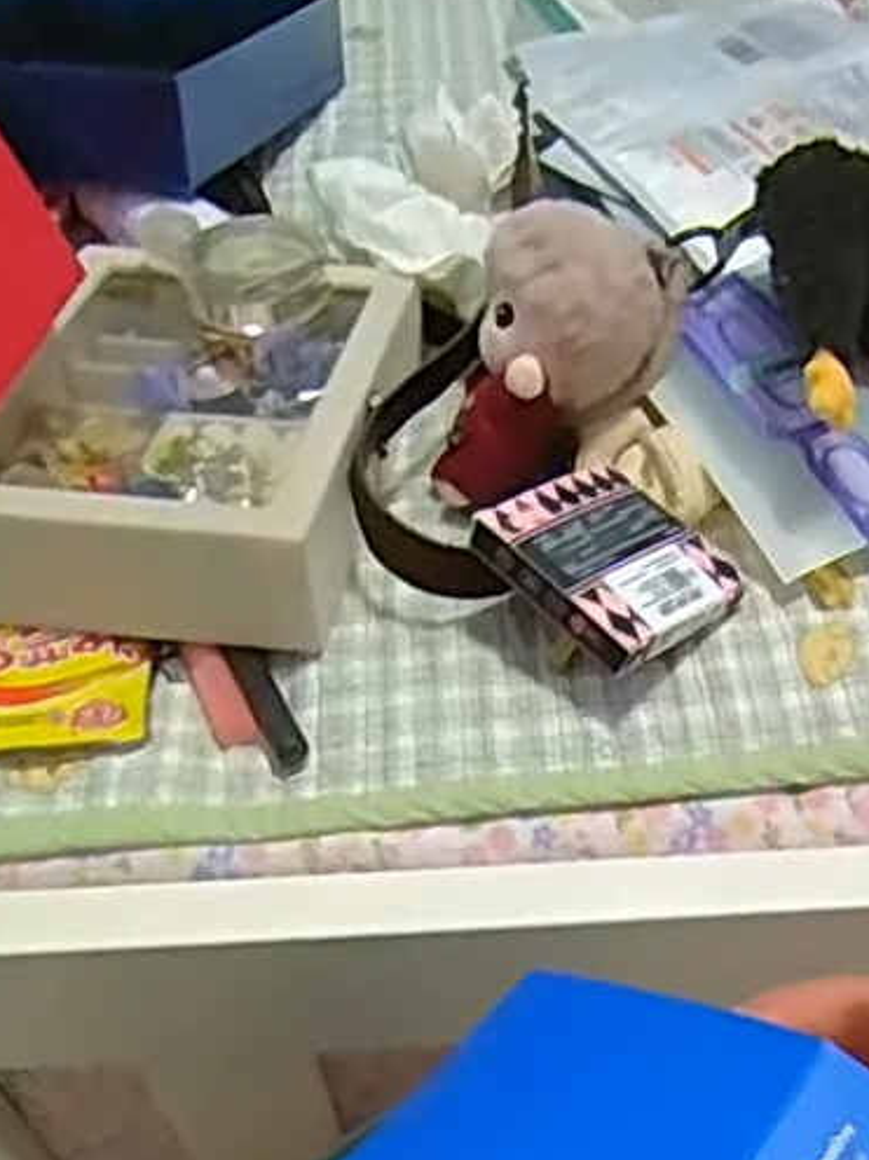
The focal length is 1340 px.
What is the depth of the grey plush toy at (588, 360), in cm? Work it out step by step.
Opposite edges: (529, 201), (527, 488)
Actual size ≈ 10.9 cm
Apparent size = √((529 − 527)² + (488 − 201)²) = 287 px
Distance from the camera = focal length × actual size / apparent size = 1340 × 10.9 / 287 = 50.9 cm
